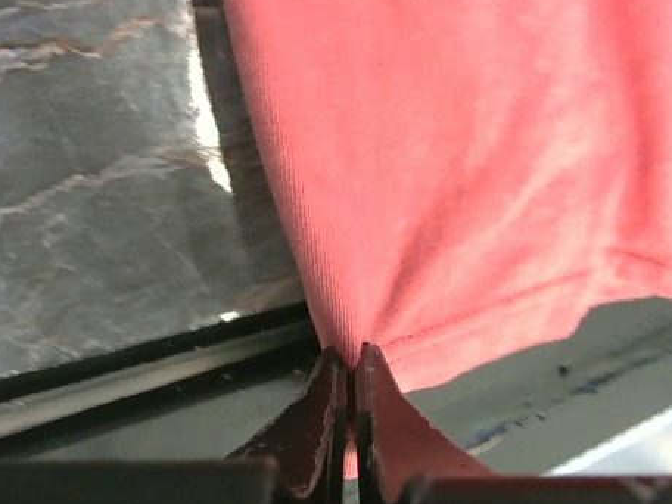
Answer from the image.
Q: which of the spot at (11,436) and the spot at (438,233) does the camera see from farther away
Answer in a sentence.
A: The spot at (438,233), it's more distant.
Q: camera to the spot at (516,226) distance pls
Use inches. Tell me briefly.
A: Roughly 6.7 inches.
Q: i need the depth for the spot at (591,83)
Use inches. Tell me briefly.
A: About 6.5 inches.
